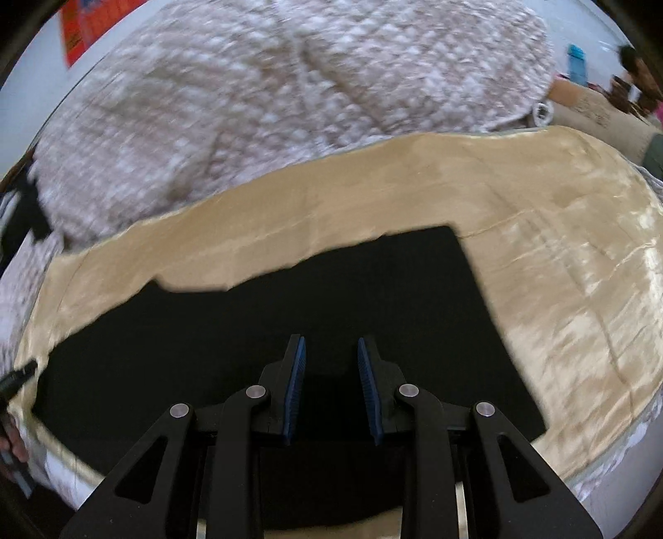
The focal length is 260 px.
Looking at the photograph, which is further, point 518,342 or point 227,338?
point 227,338

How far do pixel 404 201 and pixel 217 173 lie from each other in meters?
0.376

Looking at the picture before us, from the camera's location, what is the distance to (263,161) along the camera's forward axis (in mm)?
450

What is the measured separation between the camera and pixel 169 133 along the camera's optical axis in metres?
0.363

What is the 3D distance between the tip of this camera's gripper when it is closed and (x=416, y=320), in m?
0.048

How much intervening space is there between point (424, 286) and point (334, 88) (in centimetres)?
40.5

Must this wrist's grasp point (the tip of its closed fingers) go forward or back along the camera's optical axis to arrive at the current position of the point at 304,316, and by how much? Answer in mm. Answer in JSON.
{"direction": "forward", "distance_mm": 28}

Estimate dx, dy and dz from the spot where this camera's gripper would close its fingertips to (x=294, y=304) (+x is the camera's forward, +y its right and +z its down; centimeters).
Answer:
(3.8, -2.4, -1.9)

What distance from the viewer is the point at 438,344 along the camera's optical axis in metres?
0.120

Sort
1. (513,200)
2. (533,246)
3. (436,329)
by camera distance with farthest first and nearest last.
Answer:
(513,200)
(533,246)
(436,329)

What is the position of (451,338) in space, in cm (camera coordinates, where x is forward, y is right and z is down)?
(12.0, 6.3, 3.1)

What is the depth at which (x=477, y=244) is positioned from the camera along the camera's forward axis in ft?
0.646

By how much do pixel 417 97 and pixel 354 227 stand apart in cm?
35.0

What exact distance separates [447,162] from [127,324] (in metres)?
0.438

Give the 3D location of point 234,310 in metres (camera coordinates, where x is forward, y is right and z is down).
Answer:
(0.193, -0.076, 0.025)

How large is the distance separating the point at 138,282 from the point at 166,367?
19.8cm

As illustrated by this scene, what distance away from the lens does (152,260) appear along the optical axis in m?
0.317

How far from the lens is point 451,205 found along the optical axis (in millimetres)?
237

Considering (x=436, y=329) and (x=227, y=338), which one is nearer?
(x=436, y=329)

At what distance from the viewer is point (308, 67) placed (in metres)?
0.321

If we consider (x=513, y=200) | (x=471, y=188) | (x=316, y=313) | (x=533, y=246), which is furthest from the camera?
(x=471, y=188)

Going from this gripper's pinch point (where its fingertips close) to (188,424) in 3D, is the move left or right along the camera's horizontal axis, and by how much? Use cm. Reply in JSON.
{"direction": "left", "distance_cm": 4.2}

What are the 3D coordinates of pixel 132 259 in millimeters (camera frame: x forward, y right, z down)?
(340, -336, -33)

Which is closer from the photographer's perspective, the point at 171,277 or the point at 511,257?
the point at 511,257

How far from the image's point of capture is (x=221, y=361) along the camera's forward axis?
0.511 ft

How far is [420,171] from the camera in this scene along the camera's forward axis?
0.946 feet

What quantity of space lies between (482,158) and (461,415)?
349 millimetres
